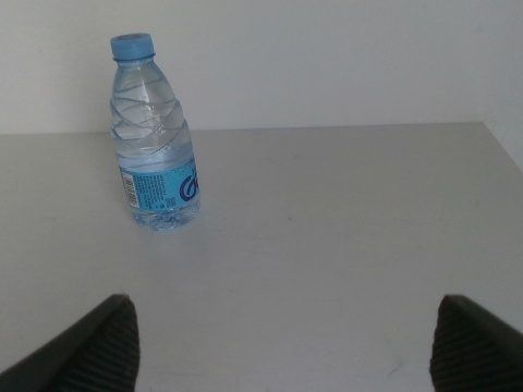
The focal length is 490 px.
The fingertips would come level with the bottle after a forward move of 278 mm.
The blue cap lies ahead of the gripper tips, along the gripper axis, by 280 mm.
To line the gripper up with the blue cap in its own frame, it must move 52 mm up.
